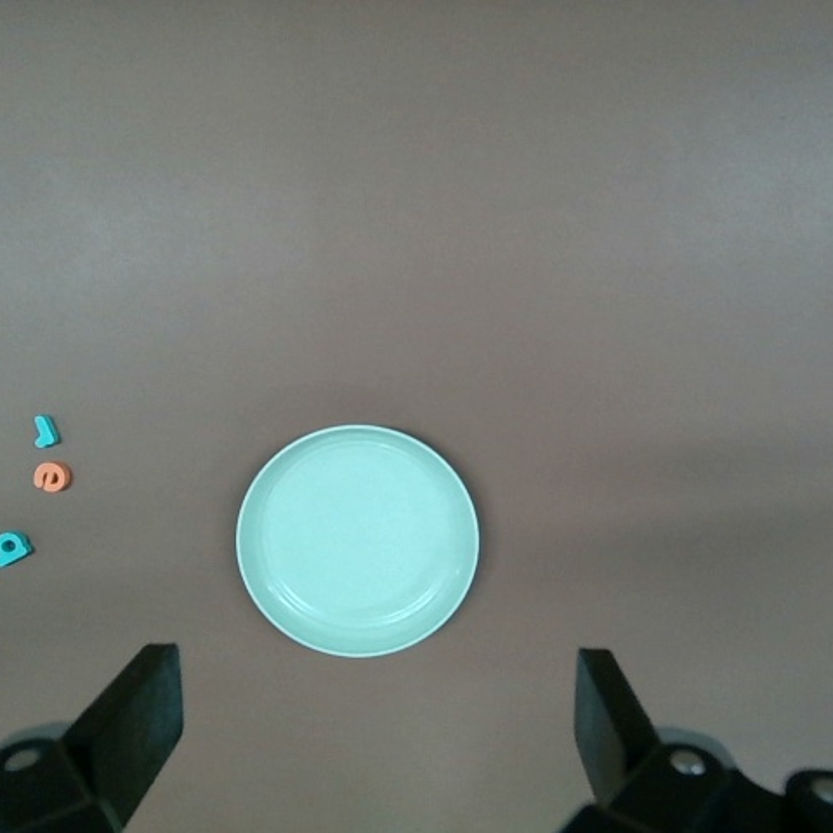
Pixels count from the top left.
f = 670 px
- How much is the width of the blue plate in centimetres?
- 19.8 cm.
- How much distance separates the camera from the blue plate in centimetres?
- 56.9 cm.
